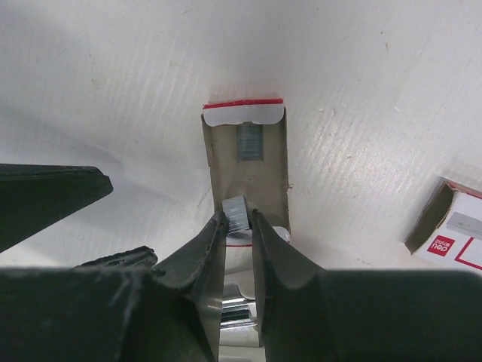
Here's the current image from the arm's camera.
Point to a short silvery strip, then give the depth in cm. (236, 214), 14.9 cm
